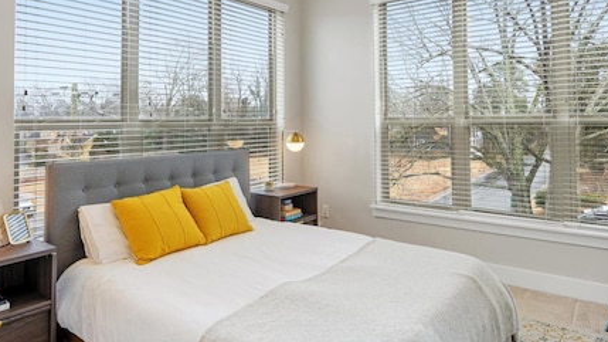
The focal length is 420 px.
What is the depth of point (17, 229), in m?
2.343
